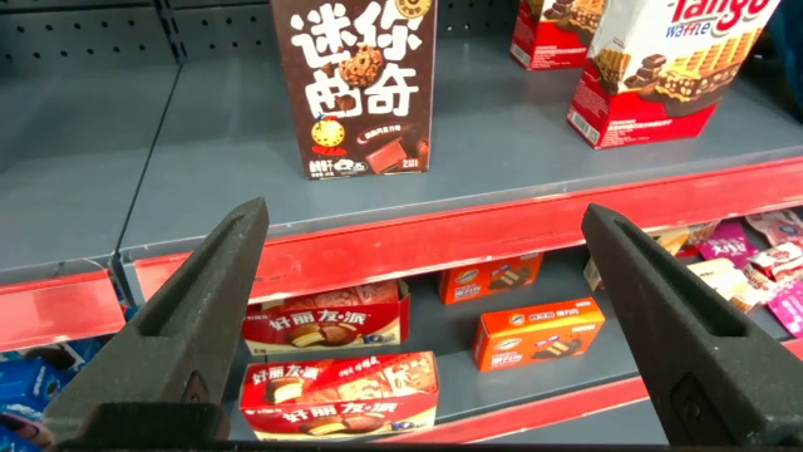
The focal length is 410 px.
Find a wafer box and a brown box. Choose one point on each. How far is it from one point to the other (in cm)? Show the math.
Wafer box: at (670, 44), depth ≈ 26.9 cm
Brown box: at (355, 43), depth ≈ 23.3 cm
Offset in the image plane ≈ 20.5 cm
Depth offset = 26.9 - 23.3 = 3.6 cm
Distance = sqrt(offset in the image plane^2 + depth offset^2) = sqrt(20.5^2 + 3.6^2) = 20.8 cm
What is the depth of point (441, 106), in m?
0.37
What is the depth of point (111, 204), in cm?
28.2
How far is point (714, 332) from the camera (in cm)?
8.0
